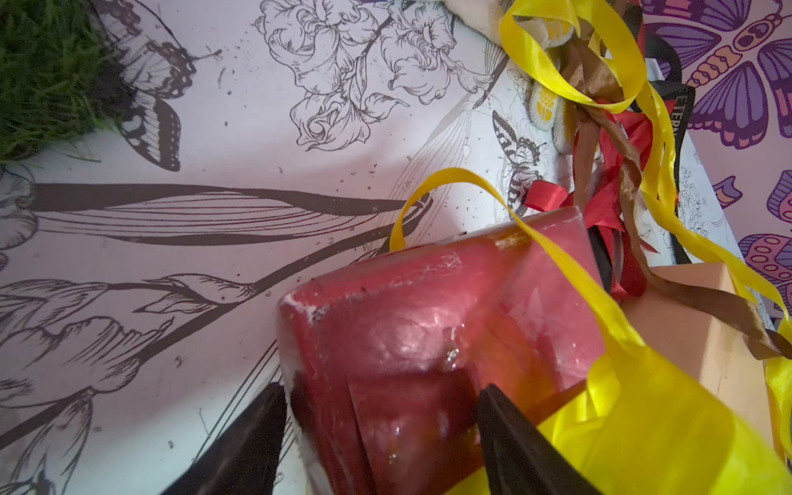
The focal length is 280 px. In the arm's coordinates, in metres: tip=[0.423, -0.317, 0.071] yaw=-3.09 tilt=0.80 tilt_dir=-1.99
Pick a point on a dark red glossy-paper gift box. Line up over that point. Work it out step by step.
Dark red glossy-paper gift box: pixel (430, 322)
Going straight down, the gripper lands at: (383, 399)
Offset right in the picture ≈ 0.009 m
Offset up in the picture ≈ 0.025 m
Picture right, in the arm's axes = (cos(yaw), sin(yaw)) = (cos(-3.09), sin(-3.09)) = (-0.999, -0.052)
Picture up, in the arm's axes = (-sin(yaw), cos(yaw)) = (0.052, -0.999)
Move = offset right · picture right + offset up · picture up = 0.009 · (-0.999, -0.052) + 0.025 · (0.052, -0.999) = (-0.008, -0.025) m
Target = tip + move = (0.423, -0.317) + (-0.008, -0.025) = (0.415, -0.342) m
Distance to move = √((-0.008)² + (-0.025)²) = 0.026 m
Lined up before the move (within 0.02 m)? 0.026 ≥ 0.02, so no
